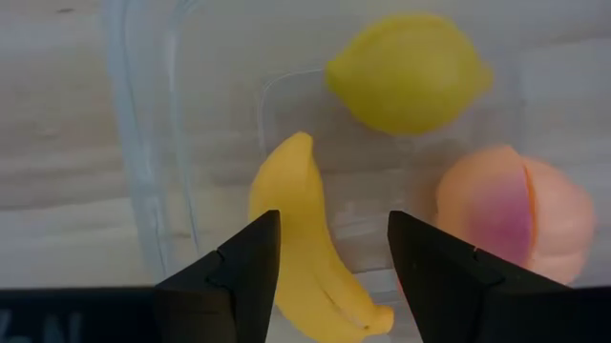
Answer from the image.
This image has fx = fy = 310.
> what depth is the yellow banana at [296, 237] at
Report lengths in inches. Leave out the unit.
4.5
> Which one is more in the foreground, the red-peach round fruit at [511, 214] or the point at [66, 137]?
red-peach round fruit at [511, 214]
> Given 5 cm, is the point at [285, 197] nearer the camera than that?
no
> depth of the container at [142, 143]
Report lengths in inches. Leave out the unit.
5.4
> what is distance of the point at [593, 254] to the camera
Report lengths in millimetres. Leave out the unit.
148
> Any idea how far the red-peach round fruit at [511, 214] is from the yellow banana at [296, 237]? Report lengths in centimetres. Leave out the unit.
7.4
